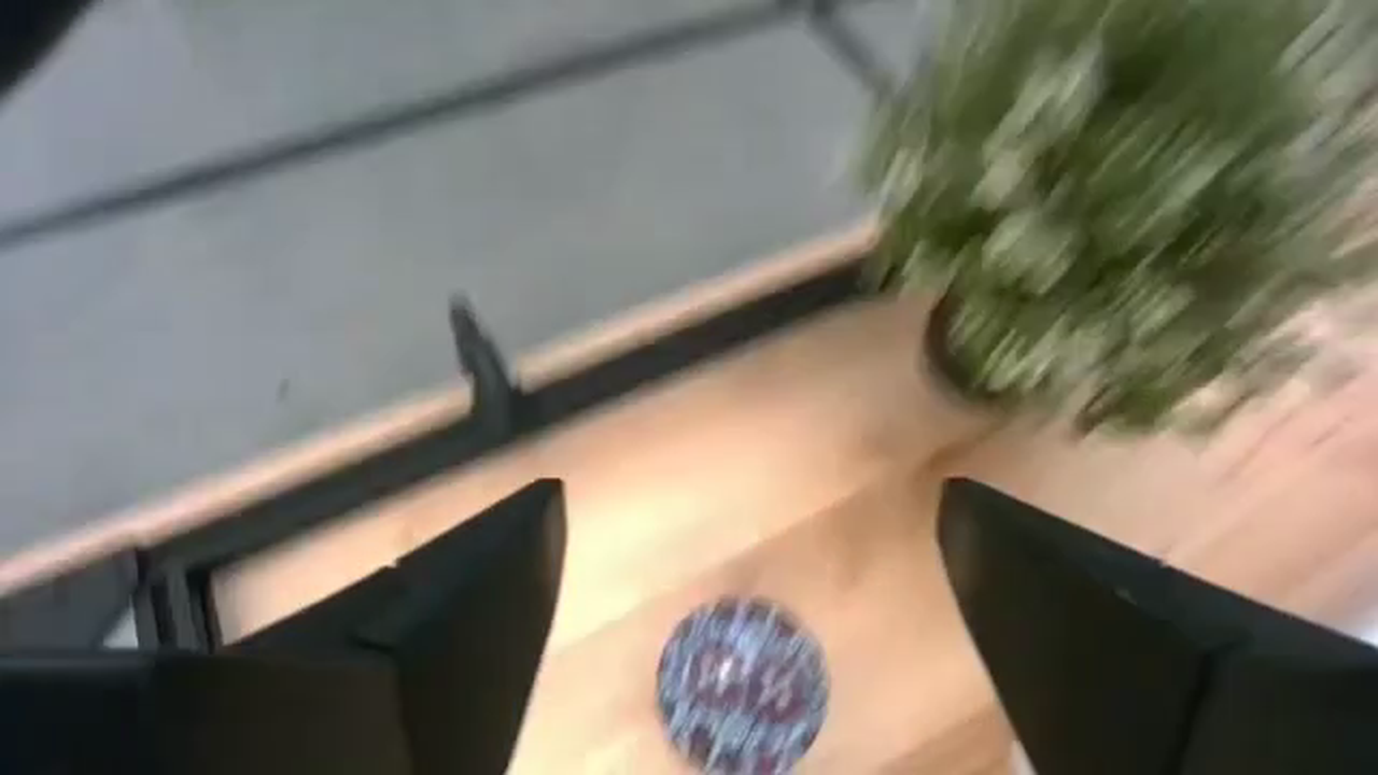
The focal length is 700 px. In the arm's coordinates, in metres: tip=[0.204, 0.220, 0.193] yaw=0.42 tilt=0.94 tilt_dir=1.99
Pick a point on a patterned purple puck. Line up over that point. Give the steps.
Patterned purple puck: pixel (743, 674)
Going straight down, the gripper lands at: (726, 706)
Gap right in the picture ≈ 0.006 m
Gap up in the picture ≈ 0.011 m
Picture right, in the arm's axes = (cos(yaw), sin(yaw)) = (cos(0.42), sin(0.42)) = (0.913, 0.408)
Picture up, in the arm's axes = (-sin(yaw), cos(yaw)) = (-0.408, 0.913)
Move = gap right * picture right + gap up * picture up = 0.006 * (0.913, 0.408) + 0.011 * (-0.408, 0.913) = (0.001, 0.012) m
Target = tip + move = (0.204, 0.220) + (0.001, 0.012) = (0.205, 0.232) m
Distance to move = sqrt(0.001^2 + 0.012^2) = 0.012 m
Lined up before the move (within 0.02 m)? 0.012 < 0.02, so yes
